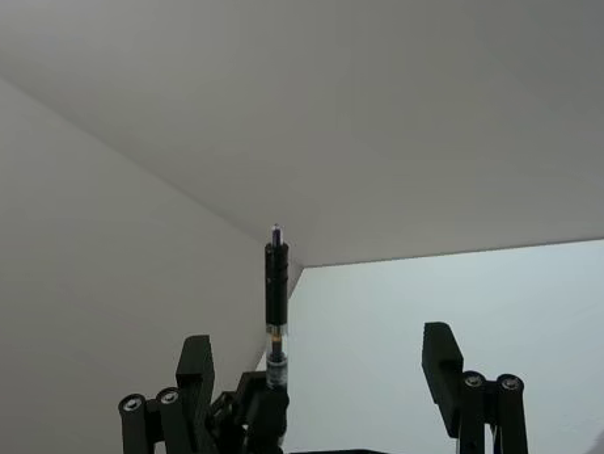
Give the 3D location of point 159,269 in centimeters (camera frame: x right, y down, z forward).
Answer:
(-25.9, 7.6, 94.3)

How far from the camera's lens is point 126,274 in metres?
0.914

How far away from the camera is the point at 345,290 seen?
2.702 feet

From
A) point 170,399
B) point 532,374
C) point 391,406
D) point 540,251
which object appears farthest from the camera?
point 391,406

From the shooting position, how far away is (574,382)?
443 millimetres

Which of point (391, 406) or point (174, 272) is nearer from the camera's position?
point (391, 406)

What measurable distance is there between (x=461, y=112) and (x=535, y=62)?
0.079 m

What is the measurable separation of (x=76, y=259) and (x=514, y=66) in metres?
0.769

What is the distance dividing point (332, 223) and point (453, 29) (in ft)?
1.413

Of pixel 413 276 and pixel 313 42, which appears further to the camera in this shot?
pixel 413 276

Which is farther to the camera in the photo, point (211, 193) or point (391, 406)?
point (211, 193)

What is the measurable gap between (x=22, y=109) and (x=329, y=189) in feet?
1.881

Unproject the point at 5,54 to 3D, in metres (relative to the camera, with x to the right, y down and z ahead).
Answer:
(-0.417, -0.242, 0.708)

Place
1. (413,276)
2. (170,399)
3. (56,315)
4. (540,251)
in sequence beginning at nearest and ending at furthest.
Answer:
(170,399)
(540,251)
(413,276)
(56,315)

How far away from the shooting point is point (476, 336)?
22.17 inches

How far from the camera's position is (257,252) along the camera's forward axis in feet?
3.430

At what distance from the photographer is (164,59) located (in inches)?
20.62

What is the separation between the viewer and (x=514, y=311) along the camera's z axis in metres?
0.533

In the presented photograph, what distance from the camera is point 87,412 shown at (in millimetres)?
857

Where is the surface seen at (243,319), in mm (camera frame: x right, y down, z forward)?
(-114, 178, 1014)

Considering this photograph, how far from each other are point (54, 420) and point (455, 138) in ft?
2.495

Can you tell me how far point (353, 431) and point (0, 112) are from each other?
0.739 metres

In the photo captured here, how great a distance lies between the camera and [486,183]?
46.8cm
